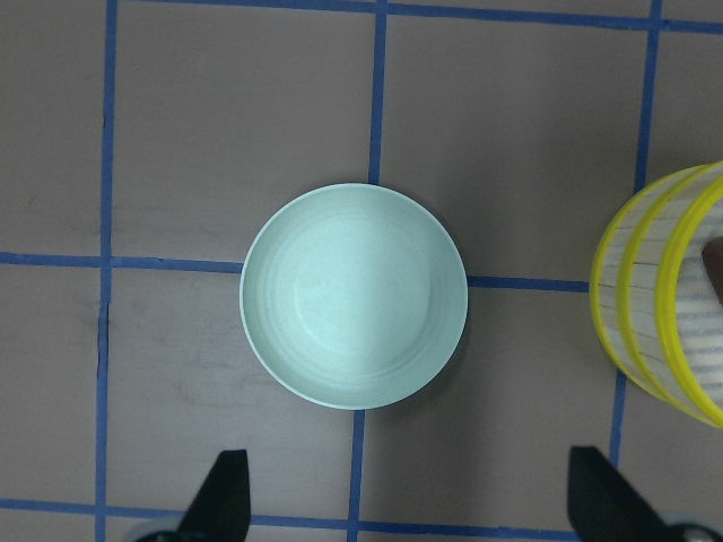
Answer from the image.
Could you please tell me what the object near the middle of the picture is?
It is an empty light green plate.
Of the surface at [664, 318] and the surface at [390, 320], which has the smaller depth? Format: JSON
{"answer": "surface at [664, 318]"}
How much distance separates the camera from the surface at [276, 338]? Report lengths in mm. Format: JSON
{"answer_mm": 476}
What's the depth to the empty light green plate at [354, 293]? Report lengths in mm. Format: JSON
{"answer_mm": 479}
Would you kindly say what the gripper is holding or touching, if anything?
Nothing
Would you say the surface at [690, 62] lies more than 800 millimeters from where the camera is? Format: JSON
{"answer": false}
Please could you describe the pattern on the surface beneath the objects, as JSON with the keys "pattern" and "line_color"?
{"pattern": "grid", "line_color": "blue"}
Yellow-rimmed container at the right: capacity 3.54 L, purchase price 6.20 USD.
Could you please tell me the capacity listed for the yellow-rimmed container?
3.54 L
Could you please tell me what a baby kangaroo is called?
A joey
